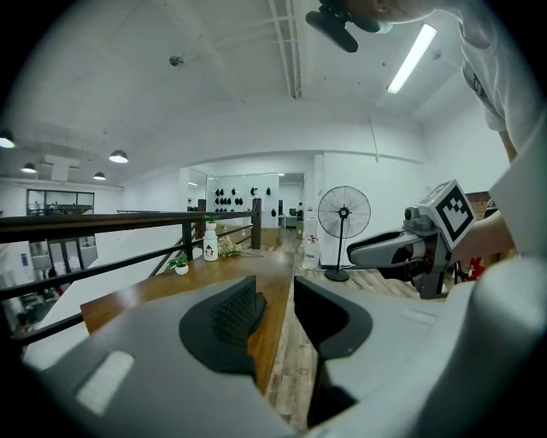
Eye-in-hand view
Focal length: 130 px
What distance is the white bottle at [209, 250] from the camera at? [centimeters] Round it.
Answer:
70 centimeters.
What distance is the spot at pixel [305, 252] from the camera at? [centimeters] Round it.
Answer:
238 centimeters.
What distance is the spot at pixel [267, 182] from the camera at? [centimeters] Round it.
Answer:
407 centimeters.
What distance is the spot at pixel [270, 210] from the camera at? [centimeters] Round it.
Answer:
412 centimeters.
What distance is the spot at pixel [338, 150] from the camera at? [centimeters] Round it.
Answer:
200 centimeters.
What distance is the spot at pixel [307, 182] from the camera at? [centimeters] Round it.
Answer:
375 centimeters.
